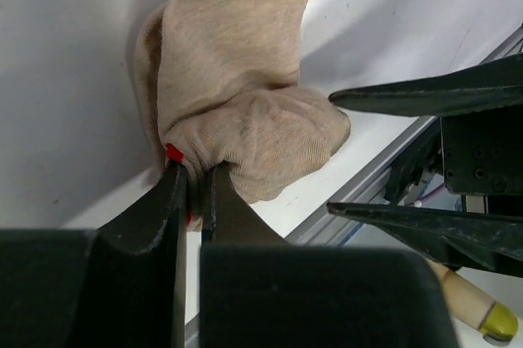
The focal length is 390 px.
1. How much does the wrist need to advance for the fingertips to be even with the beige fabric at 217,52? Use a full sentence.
Along the gripper's pointing direction, the beige fabric at 217,52 lies ahead of the fingertips by 2.6 cm.
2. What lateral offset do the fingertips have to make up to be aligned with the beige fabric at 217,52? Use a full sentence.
The left/right displacement of the beige fabric at 217,52 relative to the tool tip is 0.6 cm right.
